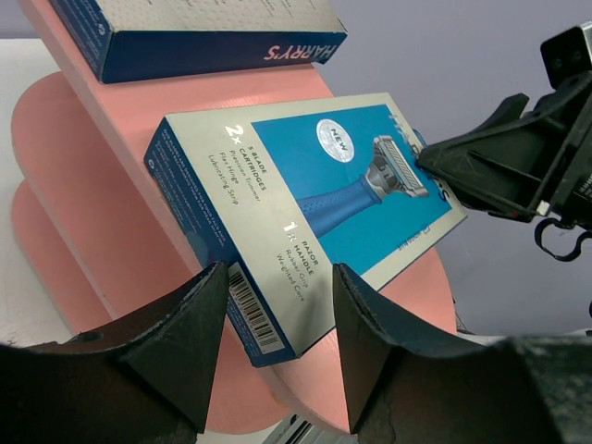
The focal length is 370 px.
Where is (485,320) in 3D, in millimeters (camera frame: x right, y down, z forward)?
(457, 226, 863)

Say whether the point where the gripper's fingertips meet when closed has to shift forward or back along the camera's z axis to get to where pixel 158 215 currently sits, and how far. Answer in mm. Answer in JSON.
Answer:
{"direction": "forward", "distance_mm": 29}

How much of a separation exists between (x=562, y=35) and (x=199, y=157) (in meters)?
0.296

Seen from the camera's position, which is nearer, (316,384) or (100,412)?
(100,412)

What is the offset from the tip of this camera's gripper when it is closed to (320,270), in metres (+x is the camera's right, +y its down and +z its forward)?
(0.017, 0.003, 0.015)

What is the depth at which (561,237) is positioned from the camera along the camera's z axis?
2.165ft

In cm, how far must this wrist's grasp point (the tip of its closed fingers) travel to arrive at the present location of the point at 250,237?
1.8

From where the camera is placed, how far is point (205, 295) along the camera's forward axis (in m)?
0.111

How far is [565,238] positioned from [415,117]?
1.212ft

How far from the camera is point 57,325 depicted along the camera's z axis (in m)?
0.425

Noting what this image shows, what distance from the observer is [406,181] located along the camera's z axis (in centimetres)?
23.5

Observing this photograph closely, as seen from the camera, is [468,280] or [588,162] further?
[468,280]

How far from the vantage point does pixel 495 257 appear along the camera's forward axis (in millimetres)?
793

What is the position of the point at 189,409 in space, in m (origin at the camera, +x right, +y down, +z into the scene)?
(-0.027, 0.048, 0.094)

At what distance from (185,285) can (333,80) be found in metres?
0.846

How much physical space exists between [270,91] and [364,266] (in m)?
0.144

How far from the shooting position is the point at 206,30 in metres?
0.188

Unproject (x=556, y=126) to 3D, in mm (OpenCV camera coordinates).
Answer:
(173, -66, 237)

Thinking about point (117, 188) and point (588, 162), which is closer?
point (588, 162)

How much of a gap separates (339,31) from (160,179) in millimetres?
189

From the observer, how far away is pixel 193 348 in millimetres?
98

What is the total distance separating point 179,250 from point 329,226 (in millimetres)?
74

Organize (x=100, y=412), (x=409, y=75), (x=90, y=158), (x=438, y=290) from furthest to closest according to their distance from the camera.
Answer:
(x=409, y=75)
(x=90, y=158)
(x=438, y=290)
(x=100, y=412)

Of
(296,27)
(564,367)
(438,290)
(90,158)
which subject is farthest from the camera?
(90,158)

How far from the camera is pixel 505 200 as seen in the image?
0.810 ft

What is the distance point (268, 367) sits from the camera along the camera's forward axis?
169mm

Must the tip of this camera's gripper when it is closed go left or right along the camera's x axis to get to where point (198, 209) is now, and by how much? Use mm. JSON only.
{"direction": "left", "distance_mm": 35}
